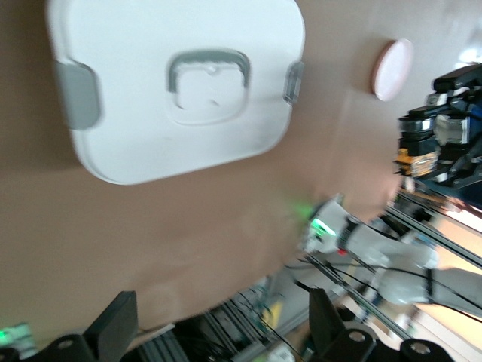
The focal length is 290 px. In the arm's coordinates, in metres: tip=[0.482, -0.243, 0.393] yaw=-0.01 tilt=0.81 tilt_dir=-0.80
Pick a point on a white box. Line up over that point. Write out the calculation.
White box: pixel (136, 127)
Spot straight below the gripper: (99, 136)
Offset right in the image ≈ 0.042 m
Offset up in the image ≈ -0.003 m
Image right, in the arm's axes = (cos(yaw), sin(yaw)) = (cos(-0.01), sin(-0.01)) = (1.000, -0.010)
Image up, in the arm's axes = (-sin(yaw), cos(yaw)) = (0.010, 1.000)
Move = offset right × image right + offset up × image up = 0.042 × (1.000, -0.010) + (-0.003) × (0.010, 1.000) = (0.042, -0.003) m
Target = tip + move = (0.482, -0.243) + (0.042, -0.003) = (0.524, -0.246) m
Distance to move = √(0.042² + (-0.003)²) = 0.042 m
Lined up already (within 0.02 m)? 0.042 ≥ 0.02, so no
